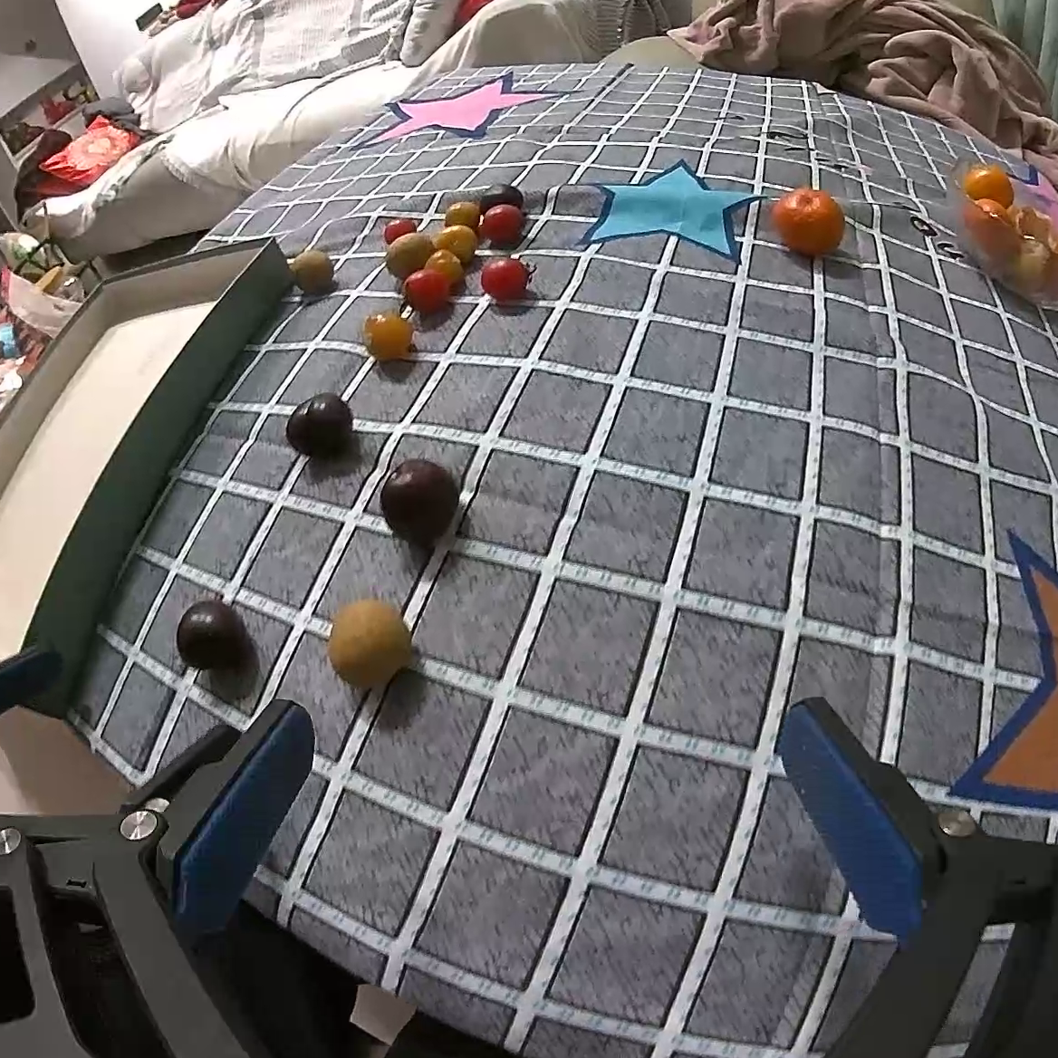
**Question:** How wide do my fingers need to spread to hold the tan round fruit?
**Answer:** Approximately 3 cm

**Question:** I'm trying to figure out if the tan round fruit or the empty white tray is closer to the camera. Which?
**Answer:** The tan round fruit

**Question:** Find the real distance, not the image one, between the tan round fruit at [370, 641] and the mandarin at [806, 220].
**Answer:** Approximately 27 cm

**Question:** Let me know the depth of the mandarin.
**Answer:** Approximately 22 cm

